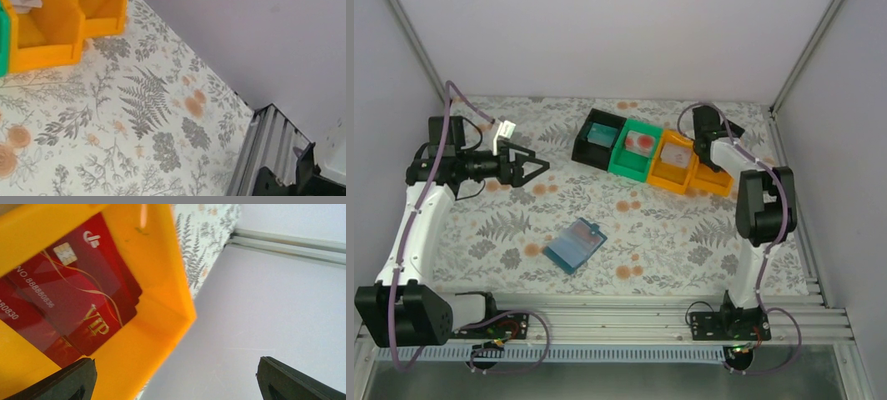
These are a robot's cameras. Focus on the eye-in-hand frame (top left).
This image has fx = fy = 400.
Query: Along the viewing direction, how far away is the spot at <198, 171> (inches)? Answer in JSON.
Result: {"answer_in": 24.9}
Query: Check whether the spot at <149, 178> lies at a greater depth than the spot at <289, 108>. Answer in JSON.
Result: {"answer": false}
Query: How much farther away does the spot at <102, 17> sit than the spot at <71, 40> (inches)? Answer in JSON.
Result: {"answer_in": 4.4}
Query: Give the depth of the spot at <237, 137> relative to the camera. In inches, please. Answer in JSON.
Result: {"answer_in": 30.3}
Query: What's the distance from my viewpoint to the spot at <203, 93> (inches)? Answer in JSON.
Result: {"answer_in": 30.4}
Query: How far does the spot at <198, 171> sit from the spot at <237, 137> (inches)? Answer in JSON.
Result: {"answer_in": 6.4}
